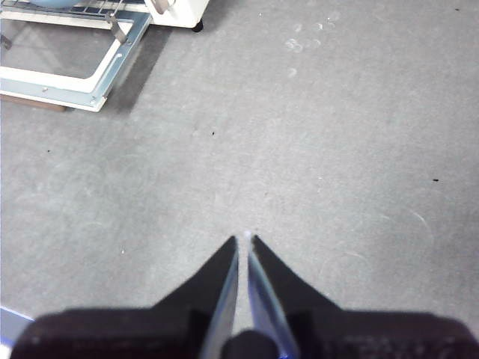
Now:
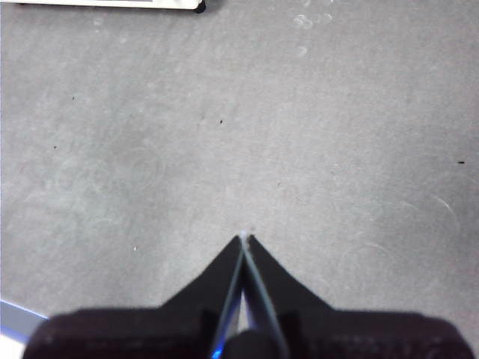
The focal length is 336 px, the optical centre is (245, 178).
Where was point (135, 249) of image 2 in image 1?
[123, 252]
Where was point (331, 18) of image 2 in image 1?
[319, 43]
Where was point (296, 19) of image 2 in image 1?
[287, 43]
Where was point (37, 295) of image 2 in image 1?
[21, 296]
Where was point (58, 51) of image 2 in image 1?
[57, 60]
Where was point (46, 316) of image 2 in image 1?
[29, 317]
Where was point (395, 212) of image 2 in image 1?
[374, 224]
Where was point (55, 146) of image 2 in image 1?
[48, 150]
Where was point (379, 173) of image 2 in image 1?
[360, 187]
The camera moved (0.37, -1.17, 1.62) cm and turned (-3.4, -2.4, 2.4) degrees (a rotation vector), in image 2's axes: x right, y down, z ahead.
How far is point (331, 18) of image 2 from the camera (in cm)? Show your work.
Same point in image 1: (319, 43)
Lens distortion: small
Without the rotation = (319, 43) rotated by (3.4, 2.4, -2.4) degrees = (330, 14)
Shift in y = 14 - 18 = -4 px, too small to triangulate
Depth by eye ~ 41.3 cm
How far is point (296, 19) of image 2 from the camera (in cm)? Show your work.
Same point in image 1: (287, 43)
Lens distortion: small
Without the rotation = (287, 43) rotated by (3.4, 2.4, -2.4) degrees = (296, 16)
Shift in y = 16 - 19 = -3 px, too small to triangulate
Depth by eye ~ 42.4 cm
